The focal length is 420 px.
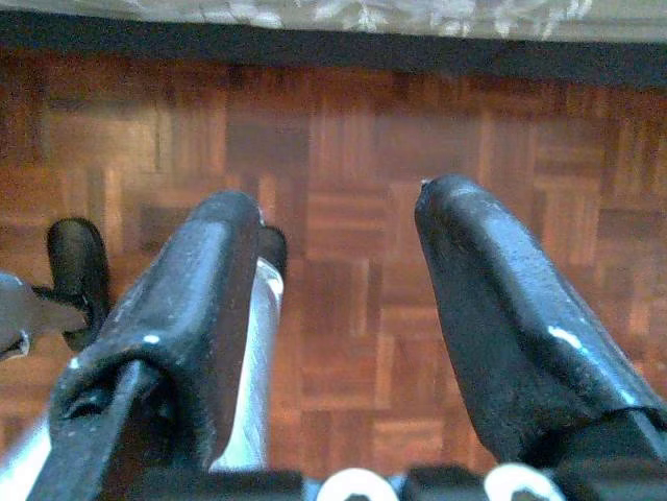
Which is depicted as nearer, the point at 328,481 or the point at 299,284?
the point at 328,481

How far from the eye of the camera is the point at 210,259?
6.5 centimetres

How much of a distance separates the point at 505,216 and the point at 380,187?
0.62 metres

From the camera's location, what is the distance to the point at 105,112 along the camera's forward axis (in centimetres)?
63.0

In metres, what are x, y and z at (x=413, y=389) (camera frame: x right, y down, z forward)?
(0.150, 0.255, 0.739)

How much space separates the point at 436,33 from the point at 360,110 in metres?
0.17

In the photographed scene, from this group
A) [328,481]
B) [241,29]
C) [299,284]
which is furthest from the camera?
[299,284]

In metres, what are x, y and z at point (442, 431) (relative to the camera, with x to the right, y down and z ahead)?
(0.207, 0.337, 0.754)

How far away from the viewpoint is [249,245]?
82 mm

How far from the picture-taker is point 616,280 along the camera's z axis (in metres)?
0.76

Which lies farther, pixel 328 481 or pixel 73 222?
pixel 73 222

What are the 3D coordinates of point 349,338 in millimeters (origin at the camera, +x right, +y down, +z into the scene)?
(35, 158, 715)

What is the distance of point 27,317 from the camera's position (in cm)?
45.3

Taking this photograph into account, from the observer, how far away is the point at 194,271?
6.2cm

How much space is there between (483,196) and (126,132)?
0.67 metres

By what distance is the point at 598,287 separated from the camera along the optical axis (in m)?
0.75

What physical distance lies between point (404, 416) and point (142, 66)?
0.72 m

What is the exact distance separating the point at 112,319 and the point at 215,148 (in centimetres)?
63.3

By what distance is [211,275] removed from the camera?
63 mm

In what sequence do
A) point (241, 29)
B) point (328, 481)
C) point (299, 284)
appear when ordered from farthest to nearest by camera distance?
1. point (299, 284)
2. point (241, 29)
3. point (328, 481)

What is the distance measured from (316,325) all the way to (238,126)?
347 mm

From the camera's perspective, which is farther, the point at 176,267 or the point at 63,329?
the point at 63,329

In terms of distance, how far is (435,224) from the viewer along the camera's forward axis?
0.09 metres
